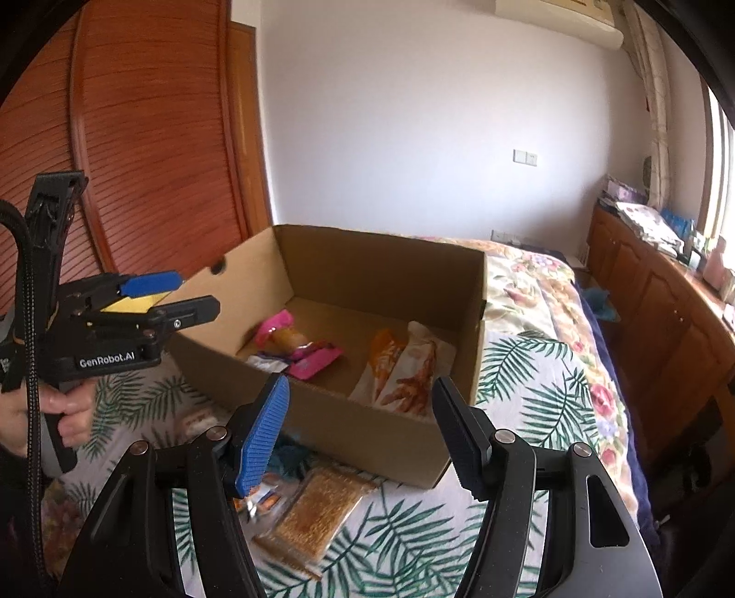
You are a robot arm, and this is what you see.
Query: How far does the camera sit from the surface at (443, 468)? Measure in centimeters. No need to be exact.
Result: 17 cm
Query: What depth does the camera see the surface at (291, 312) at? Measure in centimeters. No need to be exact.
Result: 43 cm
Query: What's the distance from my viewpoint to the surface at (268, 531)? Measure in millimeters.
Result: 163 mm
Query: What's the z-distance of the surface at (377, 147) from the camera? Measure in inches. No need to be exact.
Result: 69 in
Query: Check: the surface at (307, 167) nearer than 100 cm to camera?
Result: No
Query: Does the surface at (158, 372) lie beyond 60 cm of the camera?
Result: No
